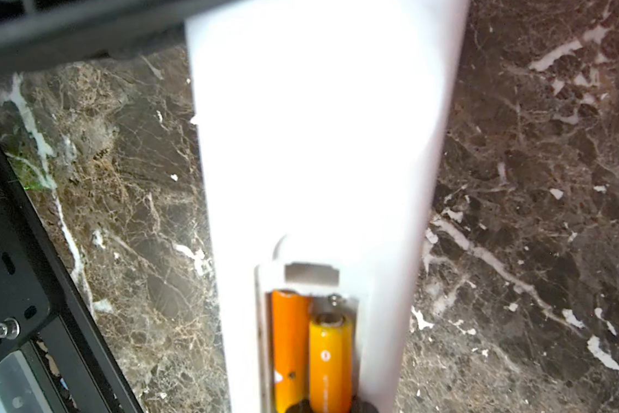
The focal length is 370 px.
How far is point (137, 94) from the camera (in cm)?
24.3
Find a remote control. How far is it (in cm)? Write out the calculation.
Location: (329, 129)
Endpoints: (200, 159), (431, 202)
Size in pixels = √((431 - 200)² + (202 - 159)²) = 235 px
Actual size ≈ 4.7 cm
Depth = focal length · actual size / size in pixels = 370 · 4.7 / 235 = 7.4 cm
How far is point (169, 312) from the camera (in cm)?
23.7
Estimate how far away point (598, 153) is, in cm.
18.9
